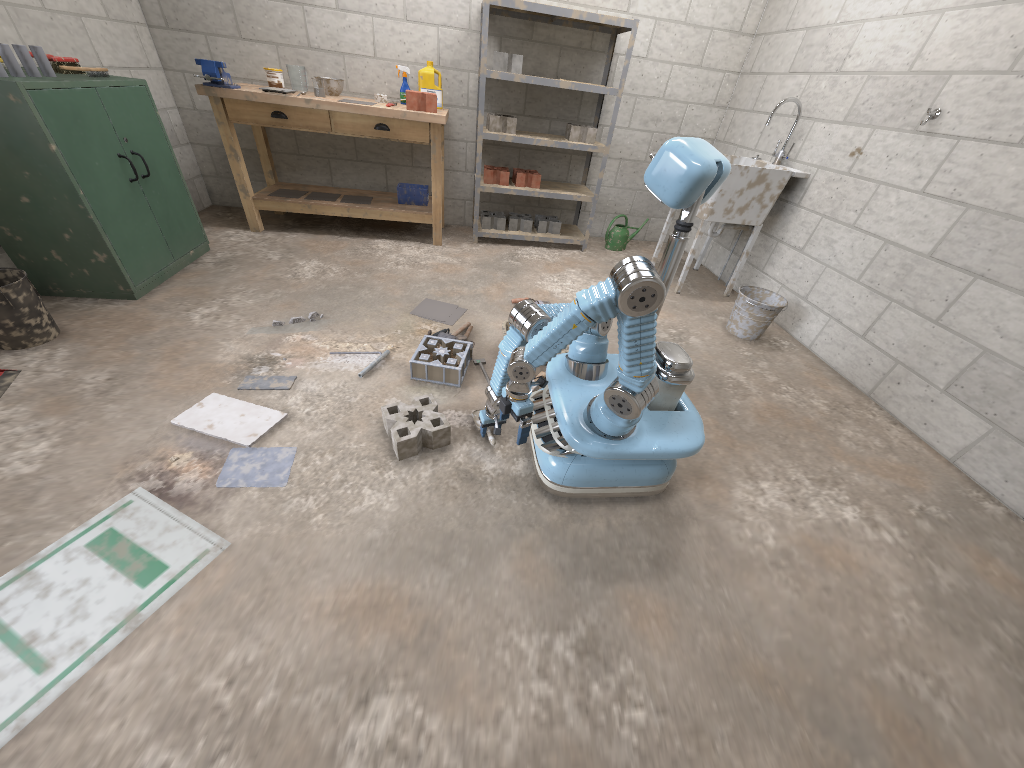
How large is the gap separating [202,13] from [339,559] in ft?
12.042

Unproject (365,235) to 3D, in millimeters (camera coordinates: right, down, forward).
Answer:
(-1196, -1212, 3065)

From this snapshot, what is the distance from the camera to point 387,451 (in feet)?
4.530

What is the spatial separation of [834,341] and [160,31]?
4797 millimetres

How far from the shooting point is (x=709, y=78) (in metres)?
3.008

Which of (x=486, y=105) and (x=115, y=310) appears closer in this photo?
(x=115, y=310)

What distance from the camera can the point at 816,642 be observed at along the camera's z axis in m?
1.033

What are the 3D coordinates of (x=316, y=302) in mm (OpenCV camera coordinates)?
(-1121, -467, 2153)

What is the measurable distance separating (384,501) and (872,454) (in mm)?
2059

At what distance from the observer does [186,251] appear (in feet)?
7.559

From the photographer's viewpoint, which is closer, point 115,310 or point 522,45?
point 115,310

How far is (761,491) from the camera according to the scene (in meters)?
1.430

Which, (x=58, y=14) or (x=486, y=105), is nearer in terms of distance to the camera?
(x=58, y=14)

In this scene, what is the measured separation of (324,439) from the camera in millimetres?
1393

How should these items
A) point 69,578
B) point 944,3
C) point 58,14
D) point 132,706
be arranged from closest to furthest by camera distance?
point 132,706 < point 69,578 < point 944,3 < point 58,14

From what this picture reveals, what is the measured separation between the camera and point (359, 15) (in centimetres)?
259.2

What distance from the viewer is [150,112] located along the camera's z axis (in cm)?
201.5

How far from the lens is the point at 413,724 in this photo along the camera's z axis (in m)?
0.815

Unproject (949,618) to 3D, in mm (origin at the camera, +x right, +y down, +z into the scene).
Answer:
(1312, 703, 1126)

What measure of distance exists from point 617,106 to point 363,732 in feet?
11.438

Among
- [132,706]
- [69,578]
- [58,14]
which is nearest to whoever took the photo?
[132,706]

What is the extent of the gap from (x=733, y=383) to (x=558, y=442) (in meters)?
1.266

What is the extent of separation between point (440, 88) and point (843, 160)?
2.662 m
